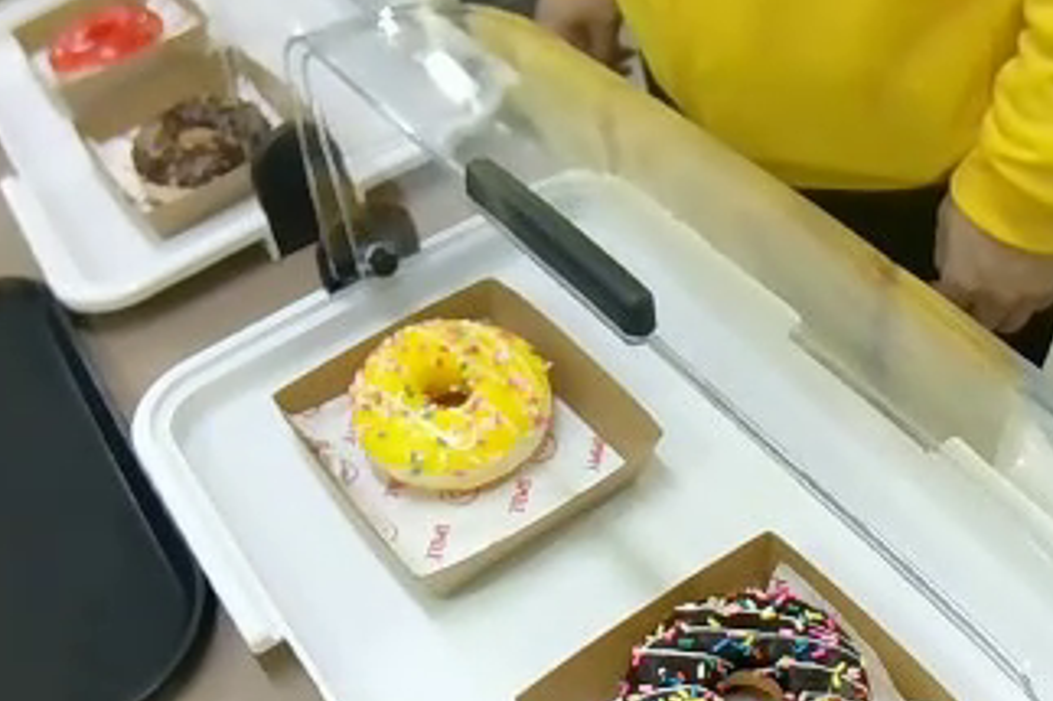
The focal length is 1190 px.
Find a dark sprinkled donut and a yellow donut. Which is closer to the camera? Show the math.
Dark sprinkled donut: pixel (764, 640), depth ≈ 45.7 cm
Yellow donut: pixel (451, 396), depth ≈ 58.2 cm
Compare the depths: 45.7 < 58.2
Closer to the camera: dark sprinkled donut
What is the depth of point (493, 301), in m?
0.620
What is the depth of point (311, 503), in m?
0.580
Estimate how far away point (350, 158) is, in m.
0.593
